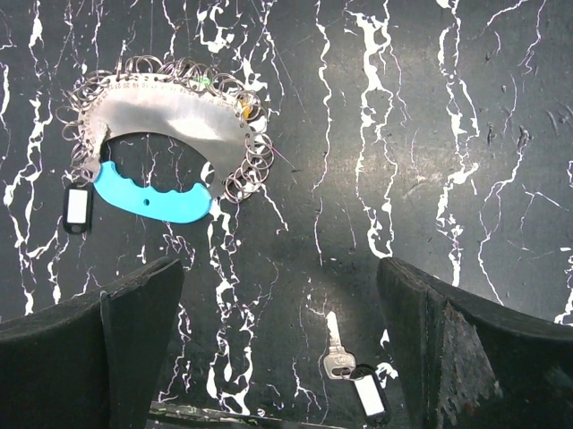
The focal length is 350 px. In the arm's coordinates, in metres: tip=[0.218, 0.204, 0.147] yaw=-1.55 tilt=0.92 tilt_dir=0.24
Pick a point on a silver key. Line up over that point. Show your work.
Silver key: pixel (338, 362)
Going straight down, the gripper lands at: (318, 240)
Offset right in the picture ≈ 0.016 m
Offset up in the picture ≈ -0.095 m
Picture right, in the arm's axes = (cos(yaw), sin(yaw)) = (cos(-1.55), sin(-1.55)) = (0.021, -1.000)
Picture up, in the arm's axes = (-sin(yaw), cos(yaw)) = (1.000, 0.021)
Move = offset right × picture right + offset up × picture up = 0.016 × (0.021, -1.000) + (-0.095) × (1.000, 0.021) = (-0.095, -0.018) m
Target = tip + move = (0.218, 0.204) + (-0.095, -0.018) = (0.123, 0.186) m
Distance to move = √((-0.095)² + (-0.018)²) = 0.097 m
Lined up before the move (within 0.02 m)? 0.097 ≥ 0.02, so no
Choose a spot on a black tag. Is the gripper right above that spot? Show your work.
Black tag: pixel (78, 194)
Going straight down, the gripper lands at: (318, 240)
Offset right in the picture ≈ -0.222 m
Offset up in the picture ≈ 0.041 m
Picture right, in the arm's axes = (cos(yaw), sin(yaw)) = (cos(-1.55), sin(-1.55)) = (0.021, -1.000)
Picture up, in the arm's axes = (-sin(yaw), cos(yaw)) = (1.000, 0.021)
Move = offset right × picture right + offset up × picture up = -0.222 × (0.021, -1.000) + 0.041 × (1.000, 0.021) = (0.036, 0.223) m
Target = tip + move = (0.218, 0.204) + (0.036, 0.223) = (0.254, 0.427) m
Distance to move = √(0.036² + 0.223²) = 0.226 m
Lined up (within 0.02 m)? 0.226 ≥ 0.02, so no
